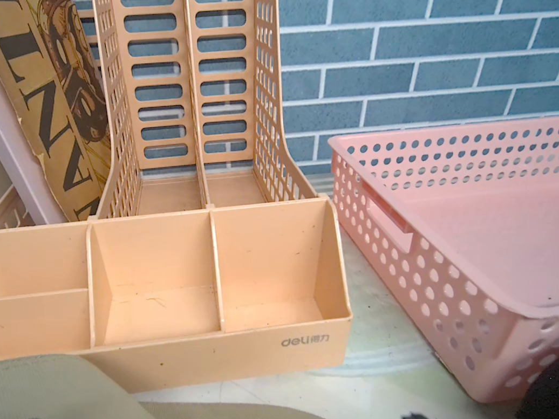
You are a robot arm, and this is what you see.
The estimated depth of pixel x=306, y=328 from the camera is 0.226 m.
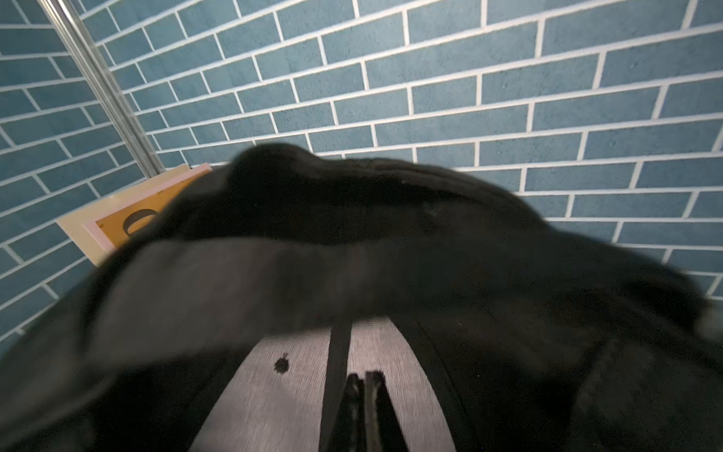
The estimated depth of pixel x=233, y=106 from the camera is 0.503 m.
